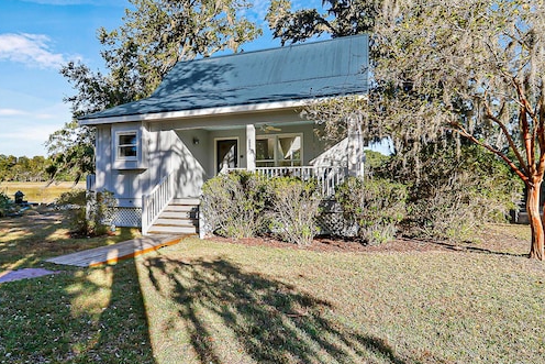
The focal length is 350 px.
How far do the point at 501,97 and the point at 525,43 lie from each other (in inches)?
35.4

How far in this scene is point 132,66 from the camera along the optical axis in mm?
18643

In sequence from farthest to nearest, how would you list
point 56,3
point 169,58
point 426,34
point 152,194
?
point 169,58
point 56,3
point 152,194
point 426,34

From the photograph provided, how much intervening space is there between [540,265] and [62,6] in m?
18.3

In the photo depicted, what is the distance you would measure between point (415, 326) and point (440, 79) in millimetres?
4407

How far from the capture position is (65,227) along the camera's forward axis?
33.6 feet

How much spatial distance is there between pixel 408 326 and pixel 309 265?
97.8 inches

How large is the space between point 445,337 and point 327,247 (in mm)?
4159

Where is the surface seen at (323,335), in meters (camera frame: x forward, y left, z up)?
(3.33, -0.46, -1.41)

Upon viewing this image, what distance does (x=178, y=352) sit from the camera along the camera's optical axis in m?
2.97

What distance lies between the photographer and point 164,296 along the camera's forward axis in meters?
4.35

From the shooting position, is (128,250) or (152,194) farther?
(152,194)

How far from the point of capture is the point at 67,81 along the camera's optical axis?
1809 cm

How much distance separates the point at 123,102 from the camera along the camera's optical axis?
18.3 m

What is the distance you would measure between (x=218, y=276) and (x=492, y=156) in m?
7.36

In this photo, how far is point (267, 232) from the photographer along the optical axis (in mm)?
8680

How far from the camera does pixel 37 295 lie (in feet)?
13.8

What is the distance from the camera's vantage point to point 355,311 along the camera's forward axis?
3.95 m

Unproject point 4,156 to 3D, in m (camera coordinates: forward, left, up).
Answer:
(39.37, 31.54, 2.97)

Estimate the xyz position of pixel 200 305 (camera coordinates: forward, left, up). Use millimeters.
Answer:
(4060, 839, -1416)

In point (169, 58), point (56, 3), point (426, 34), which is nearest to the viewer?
point (426, 34)

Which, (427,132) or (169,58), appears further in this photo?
(169,58)

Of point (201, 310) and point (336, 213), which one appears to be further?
point (336, 213)
